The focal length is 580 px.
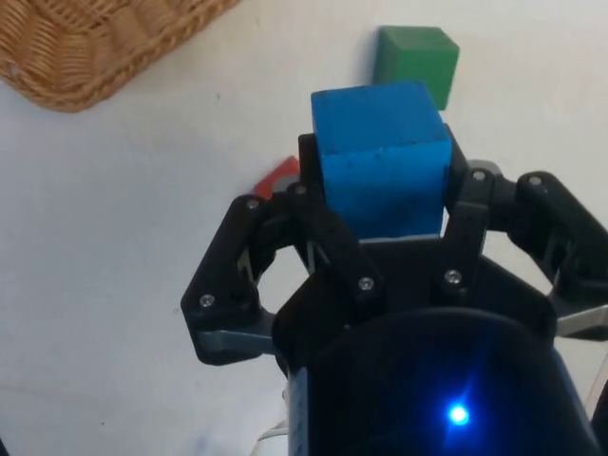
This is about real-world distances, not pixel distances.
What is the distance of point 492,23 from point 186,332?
1.407ft

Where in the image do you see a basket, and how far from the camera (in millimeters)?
(90,43), 413 millimeters

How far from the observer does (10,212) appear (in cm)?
51.5

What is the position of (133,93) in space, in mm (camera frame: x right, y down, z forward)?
(-138, -116, 464)

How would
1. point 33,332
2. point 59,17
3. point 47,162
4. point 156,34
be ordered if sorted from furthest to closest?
point 33,332, point 47,162, point 59,17, point 156,34

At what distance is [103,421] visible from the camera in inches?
27.95

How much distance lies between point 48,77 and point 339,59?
0.717 ft

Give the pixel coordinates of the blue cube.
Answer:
(379, 156)

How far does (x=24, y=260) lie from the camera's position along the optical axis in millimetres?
548

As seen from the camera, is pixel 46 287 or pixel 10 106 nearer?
pixel 10 106

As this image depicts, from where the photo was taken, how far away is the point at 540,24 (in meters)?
0.478

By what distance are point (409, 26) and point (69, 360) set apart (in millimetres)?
489

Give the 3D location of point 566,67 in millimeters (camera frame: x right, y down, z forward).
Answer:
(226, -148, 506)

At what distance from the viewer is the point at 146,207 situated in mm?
531

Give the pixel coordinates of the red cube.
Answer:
(275, 176)

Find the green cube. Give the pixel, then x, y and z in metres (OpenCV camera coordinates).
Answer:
[415,58], at (0.081, -0.132, 0.427)

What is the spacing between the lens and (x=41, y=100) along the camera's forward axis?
39.0 cm

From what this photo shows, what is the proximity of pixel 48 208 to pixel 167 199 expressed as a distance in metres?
0.103

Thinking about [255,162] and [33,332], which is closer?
[255,162]

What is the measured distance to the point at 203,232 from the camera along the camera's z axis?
557 mm

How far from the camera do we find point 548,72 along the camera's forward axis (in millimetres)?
507
